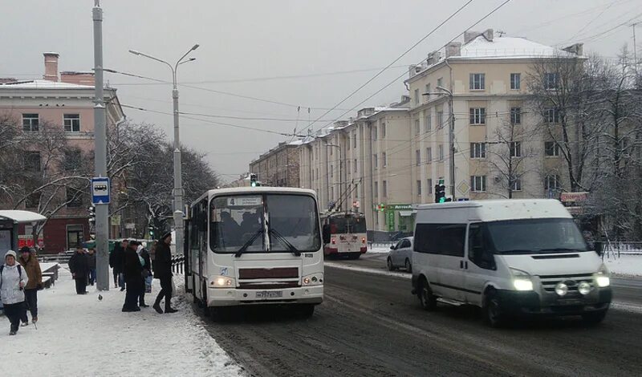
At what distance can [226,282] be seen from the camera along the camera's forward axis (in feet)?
44.4

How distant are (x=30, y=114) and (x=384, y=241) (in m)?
35.0

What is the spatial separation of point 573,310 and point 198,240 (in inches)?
321

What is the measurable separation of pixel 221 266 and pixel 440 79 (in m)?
48.9

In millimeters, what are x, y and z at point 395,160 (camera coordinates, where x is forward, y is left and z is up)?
(69125, -7338, 2737)

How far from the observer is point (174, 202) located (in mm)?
36062

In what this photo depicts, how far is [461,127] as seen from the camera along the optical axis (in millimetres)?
58656

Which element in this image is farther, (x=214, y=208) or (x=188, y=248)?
(x=188, y=248)

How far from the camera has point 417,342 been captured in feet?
35.4

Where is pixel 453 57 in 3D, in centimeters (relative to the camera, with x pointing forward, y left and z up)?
(5756, -1093, 1080)

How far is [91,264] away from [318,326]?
14.6 metres

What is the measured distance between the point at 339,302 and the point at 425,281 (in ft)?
10.4

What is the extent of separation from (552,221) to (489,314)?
203 cm

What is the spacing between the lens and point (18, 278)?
1283 centimetres

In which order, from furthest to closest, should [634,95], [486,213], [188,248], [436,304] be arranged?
[634,95], [188,248], [436,304], [486,213]

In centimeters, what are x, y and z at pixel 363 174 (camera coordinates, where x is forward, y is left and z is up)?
(7656, -470, 154)

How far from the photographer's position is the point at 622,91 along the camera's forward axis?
43.4m

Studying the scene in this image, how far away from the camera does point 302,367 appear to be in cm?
908

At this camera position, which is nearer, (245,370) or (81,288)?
(245,370)

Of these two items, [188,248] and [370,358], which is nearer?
[370,358]

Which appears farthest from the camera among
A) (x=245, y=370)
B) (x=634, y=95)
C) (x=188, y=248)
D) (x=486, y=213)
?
(x=634, y=95)

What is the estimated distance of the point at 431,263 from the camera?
1477 centimetres

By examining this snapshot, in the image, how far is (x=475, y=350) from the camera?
9.77 meters
